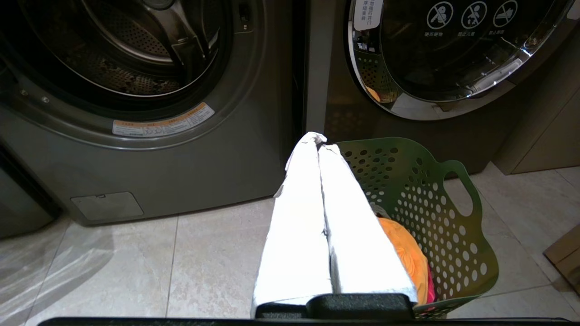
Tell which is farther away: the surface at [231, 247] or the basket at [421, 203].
The surface at [231, 247]
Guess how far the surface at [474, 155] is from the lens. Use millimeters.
921 mm
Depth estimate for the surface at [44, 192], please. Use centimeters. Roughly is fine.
83 cm
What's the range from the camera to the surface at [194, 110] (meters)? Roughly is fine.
0.69 m
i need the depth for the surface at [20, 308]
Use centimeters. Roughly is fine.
73 cm
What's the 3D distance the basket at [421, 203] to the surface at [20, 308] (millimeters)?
1011 mm
